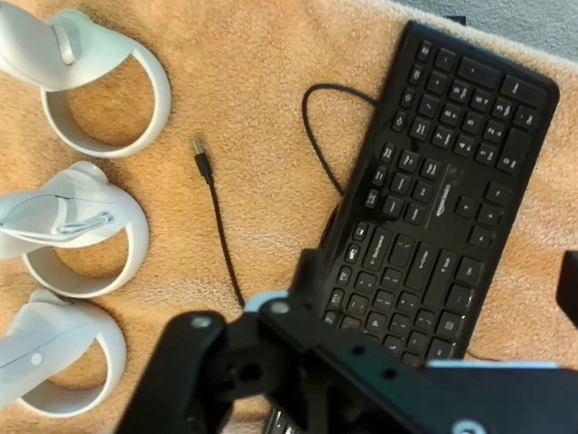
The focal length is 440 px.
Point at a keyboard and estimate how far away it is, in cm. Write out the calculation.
Position in the image: (420, 226)
Edge pixels: (353, 171), (510, 230)
Apparent size = √((510 - 353)² + (230 - 171)²) = 168 px
Physical size ≈ 13.7 cm
Depth = focal length × physical size / apparent size = 440 × 13.7 / 168 = 35.9 cm
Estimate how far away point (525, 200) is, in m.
0.374
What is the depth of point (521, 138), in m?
0.356
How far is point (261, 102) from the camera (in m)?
0.357
